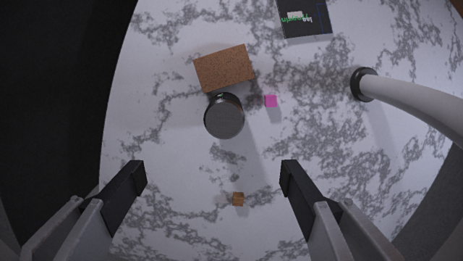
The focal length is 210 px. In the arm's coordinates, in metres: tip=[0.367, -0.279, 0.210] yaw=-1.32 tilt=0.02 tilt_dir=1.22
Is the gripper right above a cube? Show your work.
Cube: pixel (270, 101)
Where the gripper would land: (223, 107)
Gap right in the picture ≈ 0.099 m
Gap up in the picture ≈ -0.003 m
Picture right, in the arm's axes = (cos(yaw), sin(yaw)) = (cos(-1.32), sin(-1.32)) = (0.248, -0.969)
Picture up, in the arm's axes = (-sin(yaw), cos(yaw)) = (0.969, 0.248)
Move = gap right × picture right + gap up × picture up = 0.099 × (0.248, -0.969) + (-0.003) × (0.969, 0.248) = (0.022, -0.097) m
Goal = tip + move = (0.367, -0.279) + (0.022, -0.097) = (0.389, -0.376) m
Distance to move = √(0.022² + (-0.097)²) = 0.099 m
Lined up (within 0.02 m)? 0.099 ≥ 0.02, so no
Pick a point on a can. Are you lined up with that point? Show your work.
Can: pixel (224, 116)
Where the gripper would land: (223, 107)
Gap right in the picture ≈ 0.002 m
Gap up in the picture ≈ -0.016 m
Picture right, in the arm's axes = (cos(yaw), sin(yaw)) = (cos(-1.32), sin(-1.32)) = (0.248, -0.969)
Picture up, in the arm's axes = (-sin(yaw), cos(yaw)) = (0.969, 0.248)
Move = gap right × picture right + gap up × picture up = 0.002 × (0.248, -0.969) + (-0.016) × (0.969, 0.248) = (-0.015, -0.006) m
Goal = tip + move = (0.367, -0.279) + (-0.015, -0.006) = (0.352, -0.285) m
Distance to move = √((-0.015)² + (-0.006)²) = 0.016 m
Lined up (within 0.02 m)? 0.016 < 0.02, so yes
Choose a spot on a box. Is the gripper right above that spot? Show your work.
Box: pixel (223, 68)
Where the gripper would land: (223, 107)
Gap right in the picture ≈ -0.001 m
Gap up in the picture ≈ 0.066 m
Picture right, in the arm's axes = (cos(yaw), sin(yaw)) = (cos(-1.32), sin(-1.32)) = (0.248, -0.969)
Picture up, in the arm's axes = (-sin(yaw), cos(yaw)) = (0.969, 0.248)
Move = gap right × picture right + gap up × picture up = -0.001 × (0.248, -0.969) + 0.066 × (0.969, 0.248) = (0.064, 0.017) m
Goal = tip + move = (0.367, -0.279) + (0.064, 0.017) = (0.431, -0.262) m
Distance to move = √(0.064² + 0.017²) = 0.066 m
Lined up (within 0.02 m)? 0.066 ≥ 0.02, so no
